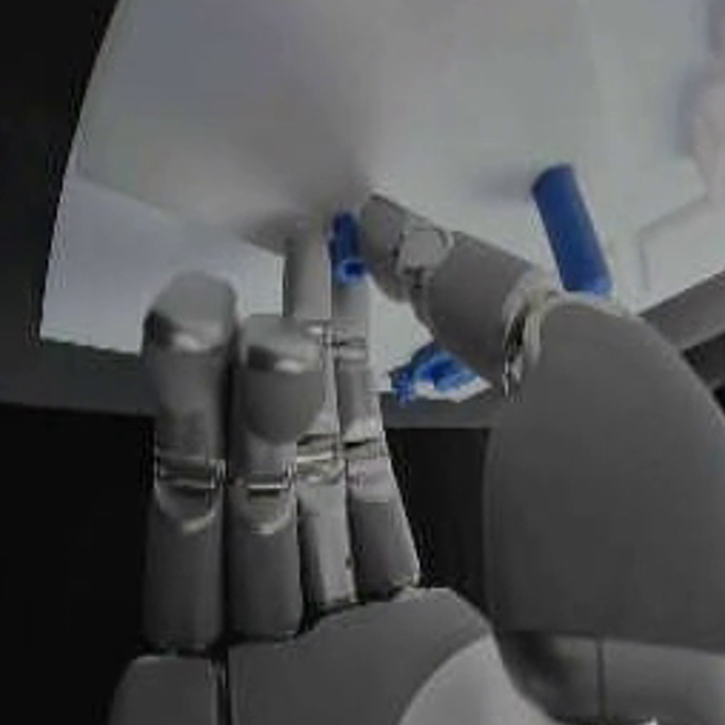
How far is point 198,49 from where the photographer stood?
0.071 metres

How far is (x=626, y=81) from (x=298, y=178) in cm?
11.2

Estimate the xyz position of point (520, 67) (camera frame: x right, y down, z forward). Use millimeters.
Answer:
(43, -69, 92)

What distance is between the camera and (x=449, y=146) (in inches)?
4.60

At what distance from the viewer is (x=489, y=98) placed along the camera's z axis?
10.2 centimetres

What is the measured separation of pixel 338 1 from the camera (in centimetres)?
7.0

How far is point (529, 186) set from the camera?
0.452 feet

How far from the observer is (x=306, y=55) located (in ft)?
0.262

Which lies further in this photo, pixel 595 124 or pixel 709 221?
pixel 709 221

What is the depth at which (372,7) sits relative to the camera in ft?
0.239

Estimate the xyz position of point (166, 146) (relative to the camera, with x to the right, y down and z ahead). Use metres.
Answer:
(-0.053, -0.045, 0.090)

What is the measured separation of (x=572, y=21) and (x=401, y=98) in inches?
2.03

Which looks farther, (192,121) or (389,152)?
(389,152)

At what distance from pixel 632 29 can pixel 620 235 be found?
0.123 m

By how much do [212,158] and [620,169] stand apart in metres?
0.157

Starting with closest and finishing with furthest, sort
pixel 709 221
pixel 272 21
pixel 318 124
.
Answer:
pixel 272 21 < pixel 318 124 < pixel 709 221

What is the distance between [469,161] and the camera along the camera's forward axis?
124 mm

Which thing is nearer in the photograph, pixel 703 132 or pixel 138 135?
pixel 138 135

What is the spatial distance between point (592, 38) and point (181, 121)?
0.114 m

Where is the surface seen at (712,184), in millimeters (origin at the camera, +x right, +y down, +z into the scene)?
(179, -78, 138)

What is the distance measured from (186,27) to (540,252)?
0.573 feet

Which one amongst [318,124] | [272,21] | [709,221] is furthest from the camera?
[709,221]

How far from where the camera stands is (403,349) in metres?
0.263
